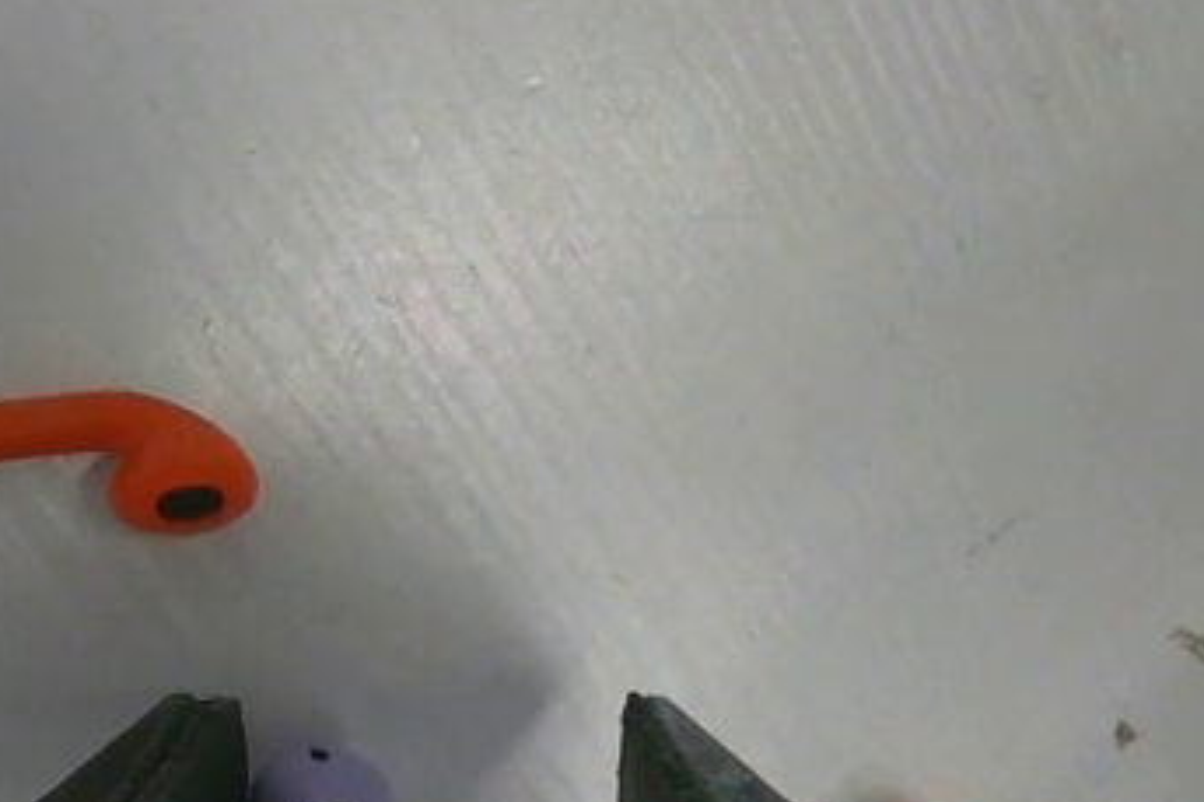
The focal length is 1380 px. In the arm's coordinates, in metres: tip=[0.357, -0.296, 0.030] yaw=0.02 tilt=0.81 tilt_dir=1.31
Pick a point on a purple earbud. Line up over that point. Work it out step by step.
Purple earbud: pixel (320, 800)
Spot straight below the gripper: (401, 705)
Gap right in the image ≈ -0.011 m
Gap up in the image ≈ -0.009 m
Image right, in the arm's axes = (cos(yaw), sin(yaw)) = (cos(0.02), sin(0.02)) = (1.000, 0.020)
Image up, in the arm's axes = (-sin(yaw), cos(yaw)) = (-0.020, 1.000)
Move = gap right × image right + gap up × image up = -0.011 × (1.000, 0.020) + (-0.009) × (-0.020, 1.000) = (-0.011, -0.009) m
New position = tip + move = (0.357, -0.296) + (-0.011, -0.009) = (0.346, -0.305) m
Length of the move = √((-0.011)² + (-0.009)²) = 0.014 m
Already lined up (within 0.02 m)? 0.014 < 0.02, so yes
